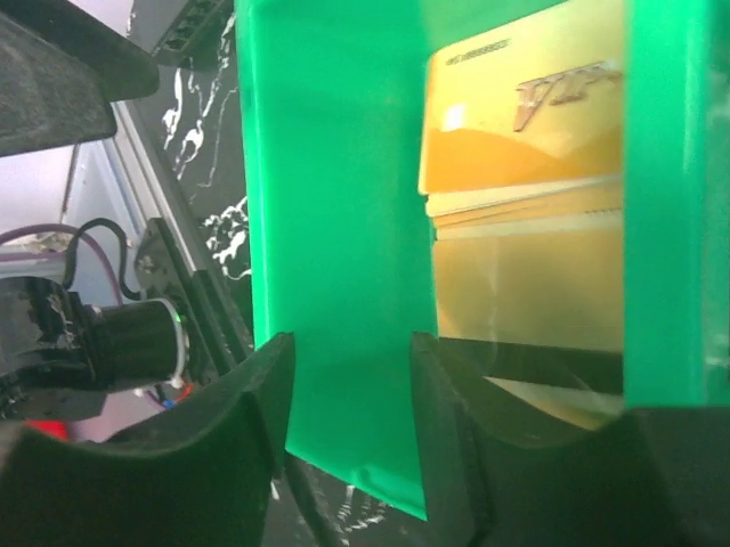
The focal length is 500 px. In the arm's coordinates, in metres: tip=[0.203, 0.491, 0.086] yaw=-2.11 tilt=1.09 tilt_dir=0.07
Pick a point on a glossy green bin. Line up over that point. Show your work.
Glossy green bin: pixel (334, 54)
Spot straight below the gripper: (439, 319)
Gap right in the image ≈ -0.010 m
Gap up in the image ≈ 0.089 m
Image right, in the arm's axes = (cos(yaw), sin(yaw)) = (cos(-2.11), sin(-2.11)) = (-0.513, -0.858)
Image up, in the arm's axes = (-sin(yaw), cos(yaw)) = (0.858, -0.513)
Move = gap right · image right + gap up · image up = -0.010 · (-0.513, -0.858) + 0.089 · (0.858, -0.513) = (0.081, -0.037) m
New position = tip + move = (0.203, 0.491) + (0.081, -0.037) = (0.284, 0.454) m
Length of the move = √(0.081² + (-0.037)²) = 0.089 m
Lined up to begin with (within 0.02 m)? 0.089 ≥ 0.02, so no
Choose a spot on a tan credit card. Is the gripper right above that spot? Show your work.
Tan credit card: pixel (522, 105)
Spot straight below the gripper: (439, 319)
Gap right in the image ≈ 0.035 m
Gap up in the image ≈ 0.071 m
Image right, in the arm's axes = (cos(yaw), sin(yaw)) = (cos(-2.11), sin(-2.11)) = (-0.513, -0.858)
Image up, in the arm's axes = (-sin(yaw), cos(yaw)) = (0.858, -0.513)
Move = gap right · image right + gap up · image up = 0.035 · (-0.513, -0.858) + 0.071 · (0.858, -0.513) = (0.043, -0.066) m
New position = tip + move = (0.203, 0.491) + (0.043, -0.066) = (0.246, 0.425) m
Length of the move = √(0.043² + (-0.066)²) = 0.079 m
Lined up (within 0.02 m)? 0.079 ≥ 0.02, so no
